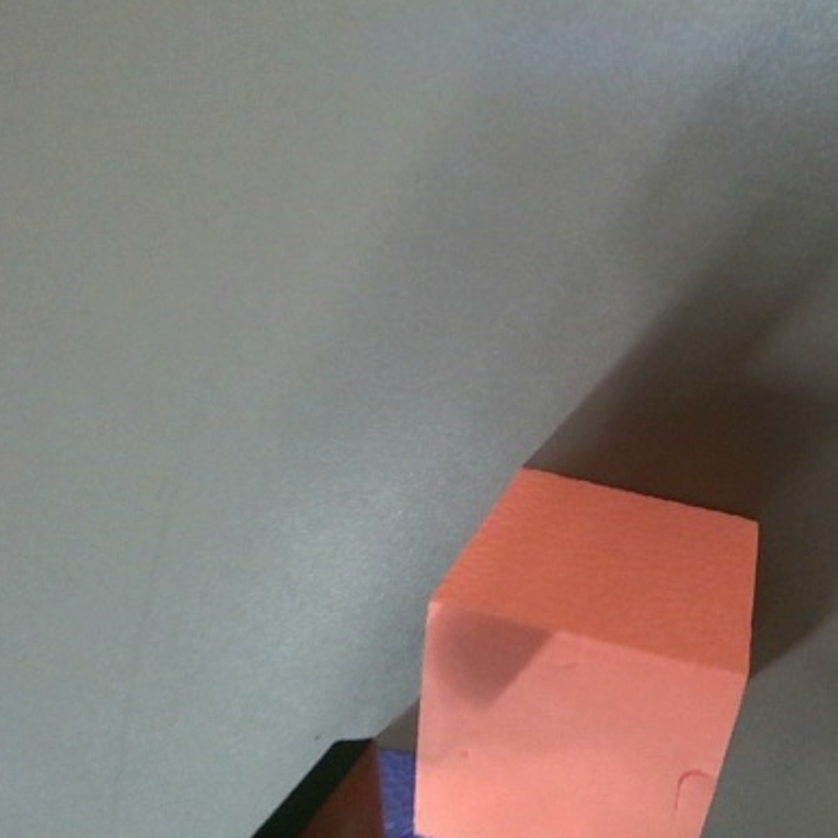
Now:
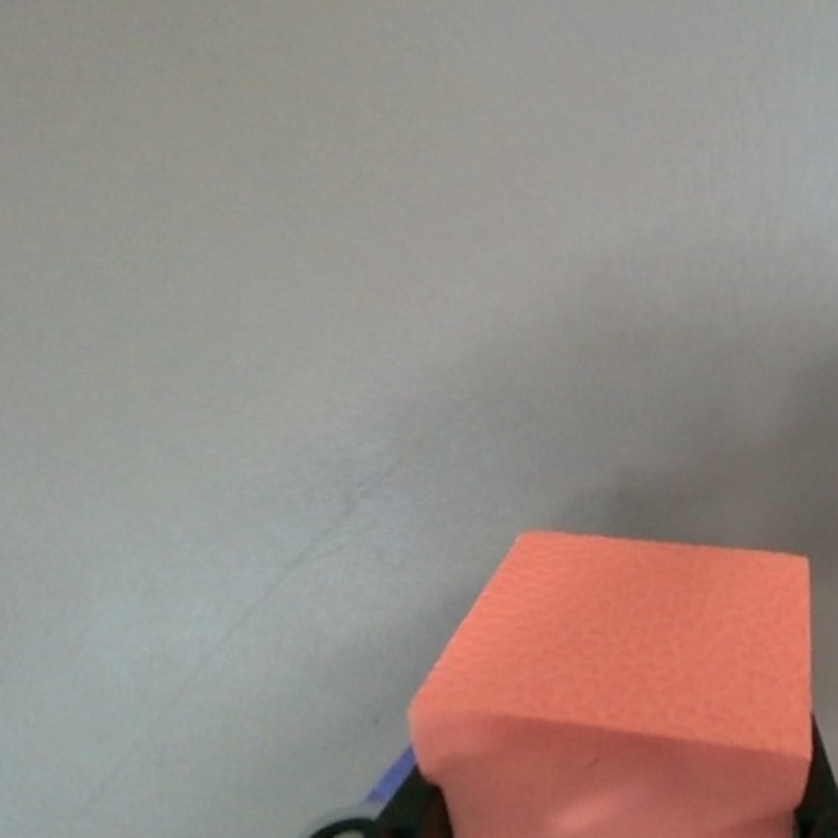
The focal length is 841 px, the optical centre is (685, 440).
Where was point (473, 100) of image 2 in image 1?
out of view
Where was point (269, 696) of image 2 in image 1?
[206, 756]
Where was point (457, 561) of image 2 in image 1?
[306, 545]
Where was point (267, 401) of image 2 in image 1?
[8, 449]
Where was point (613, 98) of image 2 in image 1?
out of view
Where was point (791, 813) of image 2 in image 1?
on the gripper
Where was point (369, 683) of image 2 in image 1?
[292, 708]
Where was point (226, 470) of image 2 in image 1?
[18, 543]
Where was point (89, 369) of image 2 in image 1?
out of view
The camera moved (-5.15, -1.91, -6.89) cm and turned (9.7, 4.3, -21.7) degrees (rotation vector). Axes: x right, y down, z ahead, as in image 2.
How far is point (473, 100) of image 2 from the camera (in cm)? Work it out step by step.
Match in image 1: out of view, so can't triangulate
Depth by eye ≈ 25.0 cm
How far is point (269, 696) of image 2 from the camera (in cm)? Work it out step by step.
Match in image 1: (206, 756)
Lens distortion: small
With the camera's turn undone = (206, 756) rotated by (-9.7, -4.3, 21.7) degrees = (-39, 705)
Disparity in x = -39 - 269 = -308 px
Pixels from centre = -39 - 685 = -724 px
Depth = (focal length · move right - pixels from centre · move ahead) / disparity = (841 · (-5.15) - (-724) · (-6.89)) / (-308) = (-4331.15 - 4988.36) / (-308) = -9319.51 / (-308) = 30.3 cm
